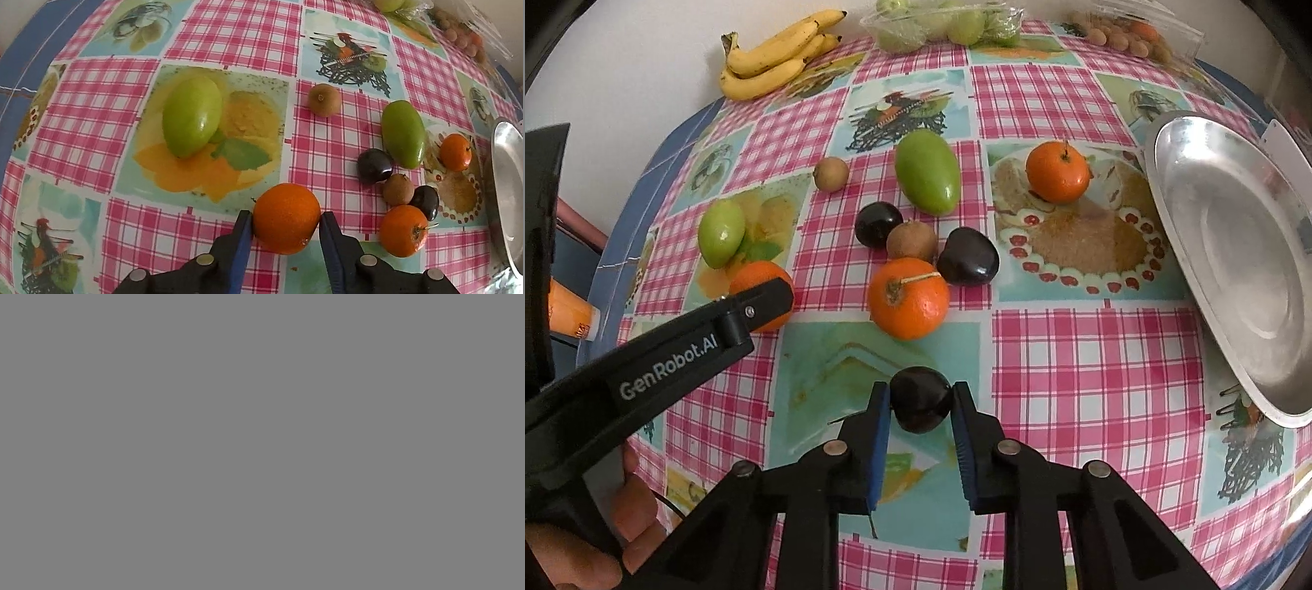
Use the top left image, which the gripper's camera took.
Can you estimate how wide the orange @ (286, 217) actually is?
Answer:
0.034 meters
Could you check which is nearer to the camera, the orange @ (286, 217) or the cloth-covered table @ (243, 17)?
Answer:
The orange
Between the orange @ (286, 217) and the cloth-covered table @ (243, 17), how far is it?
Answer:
0.204 meters
